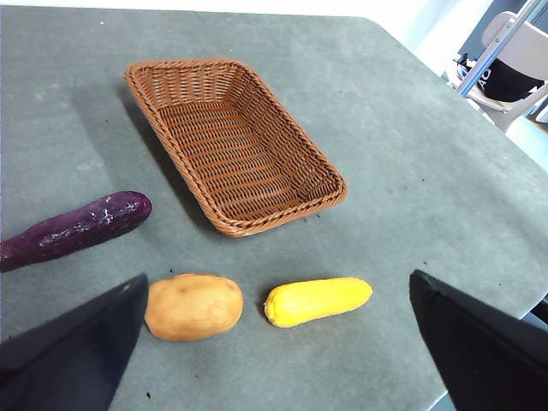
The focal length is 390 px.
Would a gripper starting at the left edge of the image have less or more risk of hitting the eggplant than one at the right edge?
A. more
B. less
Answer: A
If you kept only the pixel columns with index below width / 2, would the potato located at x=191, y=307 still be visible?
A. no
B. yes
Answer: B
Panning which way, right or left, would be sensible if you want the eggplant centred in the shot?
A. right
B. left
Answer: B
